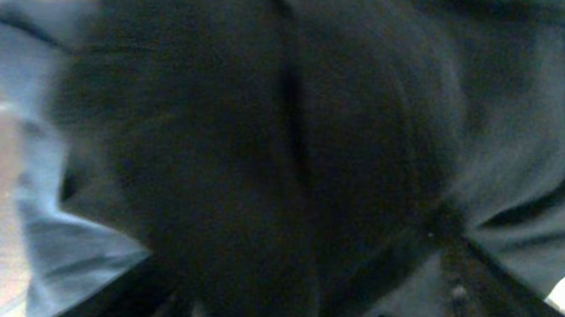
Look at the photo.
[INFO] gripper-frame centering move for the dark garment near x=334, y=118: right: 1 centimeter, up: 3 centimeters
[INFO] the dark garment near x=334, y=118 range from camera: 11 centimeters
